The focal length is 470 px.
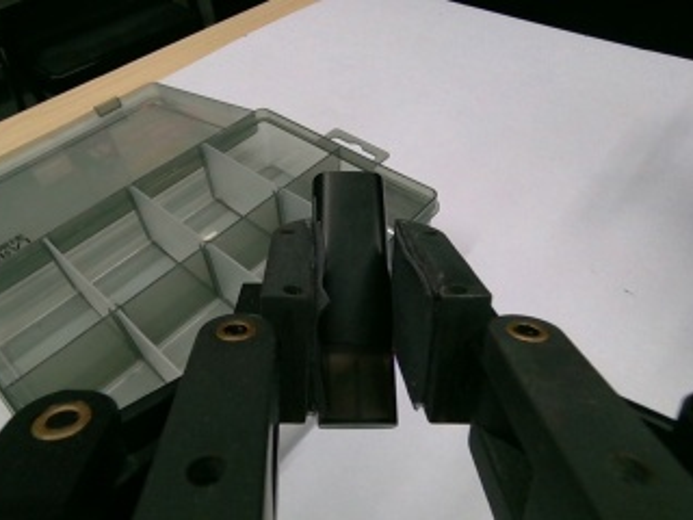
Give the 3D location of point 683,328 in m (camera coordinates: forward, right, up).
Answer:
(0.233, 0.162, -0.033)

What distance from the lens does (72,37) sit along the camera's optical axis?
94.3cm

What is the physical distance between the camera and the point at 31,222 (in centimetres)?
26.5

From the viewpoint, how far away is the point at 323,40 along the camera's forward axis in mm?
439

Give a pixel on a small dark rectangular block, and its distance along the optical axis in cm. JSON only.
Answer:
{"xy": [356, 293], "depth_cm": 9.4}

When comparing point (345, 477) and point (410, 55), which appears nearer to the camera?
point (345, 477)

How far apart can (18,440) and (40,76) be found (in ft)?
3.564

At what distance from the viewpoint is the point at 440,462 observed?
0.190 metres

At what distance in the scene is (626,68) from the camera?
40.0 centimetres

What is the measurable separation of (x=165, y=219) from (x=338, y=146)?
10.1cm

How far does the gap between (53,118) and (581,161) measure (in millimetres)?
423

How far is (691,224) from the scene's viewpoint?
28.0 centimetres

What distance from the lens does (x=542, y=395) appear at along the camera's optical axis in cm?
6.0

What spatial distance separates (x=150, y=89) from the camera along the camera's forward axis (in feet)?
1.179

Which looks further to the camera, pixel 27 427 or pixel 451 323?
pixel 451 323

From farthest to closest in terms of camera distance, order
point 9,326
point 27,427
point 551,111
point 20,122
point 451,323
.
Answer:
1. point 20,122
2. point 551,111
3. point 9,326
4. point 451,323
5. point 27,427

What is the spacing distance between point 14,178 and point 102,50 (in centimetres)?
79.9

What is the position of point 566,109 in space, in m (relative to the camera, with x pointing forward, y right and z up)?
(0.360, 0.165, 0.113)
